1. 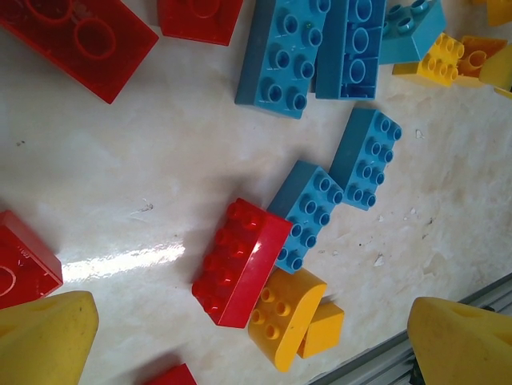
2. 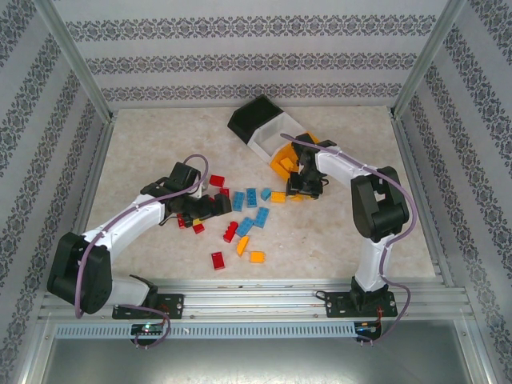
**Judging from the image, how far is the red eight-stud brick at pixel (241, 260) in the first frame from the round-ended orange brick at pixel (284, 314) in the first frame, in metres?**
0.054 m

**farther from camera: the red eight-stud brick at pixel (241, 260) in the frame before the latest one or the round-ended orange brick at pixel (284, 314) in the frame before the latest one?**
the round-ended orange brick

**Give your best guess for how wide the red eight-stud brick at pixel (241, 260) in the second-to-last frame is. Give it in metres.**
0.038 m

